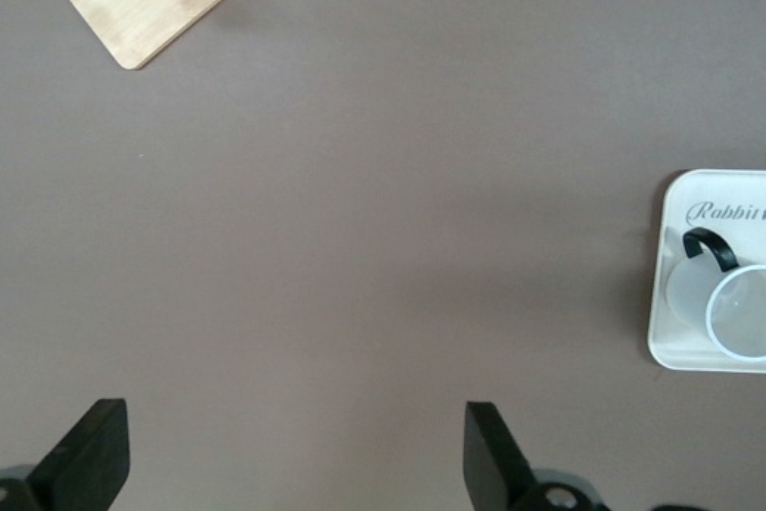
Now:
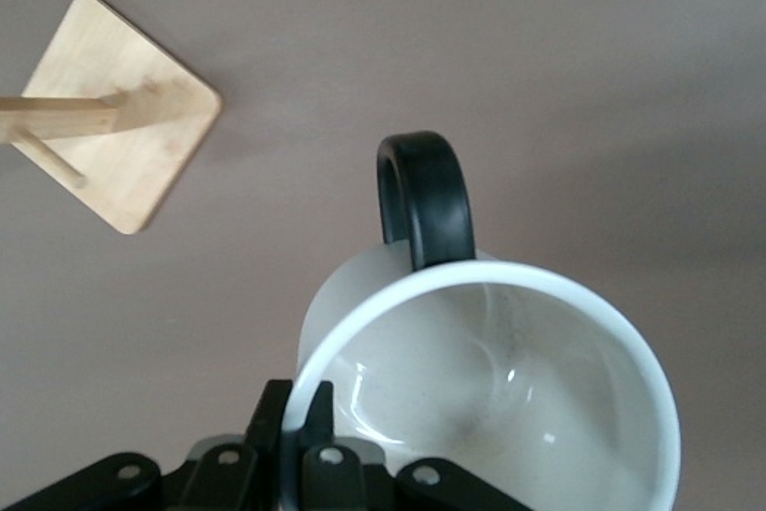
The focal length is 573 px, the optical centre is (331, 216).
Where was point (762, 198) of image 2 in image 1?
[617, 162]
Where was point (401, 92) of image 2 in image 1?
[388, 13]
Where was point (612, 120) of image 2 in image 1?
[533, 78]
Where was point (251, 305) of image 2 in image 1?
[217, 157]
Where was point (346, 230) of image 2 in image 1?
[315, 112]
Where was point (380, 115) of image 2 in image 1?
[367, 27]
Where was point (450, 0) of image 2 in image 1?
out of view
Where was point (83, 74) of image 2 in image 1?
out of view
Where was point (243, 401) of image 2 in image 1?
[187, 239]
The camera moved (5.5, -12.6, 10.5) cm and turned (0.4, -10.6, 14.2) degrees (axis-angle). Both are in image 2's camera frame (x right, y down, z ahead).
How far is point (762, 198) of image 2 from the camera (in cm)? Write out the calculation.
In image 1: (617, 162)
Lens distortion: small
With the camera's turn undone = (617, 162) rotated by (-0.4, 10.6, -14.2) degrees = (738, 69)
Shift in y = 69 - 198 = -129 px
Pixels from centre = 69 - 216 = -147 px
Depth = (focal length × move down - pixels from centre × move ahead) / shift = (573 × (-12.6) - (-147) × 10.5) / (-129) = (-7219.8 - (-1543.5)) / (-129) = -5676.3 / (-129) = 44.0 cm
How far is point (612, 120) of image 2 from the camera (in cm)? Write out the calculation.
In image 1: (533, 78)
Lens distortion: small
With the camera's turn undone = (533, 78) rotated by (-0.4, 10.6, -14.2) degrees = (616, 8)
Shift in y = 8 - 120 = -112 px
Pixels from centre = 8 - 216 = -208 px
Depth = (focal length × move down - pixels from centre × move ahead) / shift = (573 × (-12.6) - (-208) × 10.5) / (-112) = (-7219.8 - (-2184)) / (-112) = -5035.8 / (-112) = 45.0 cm
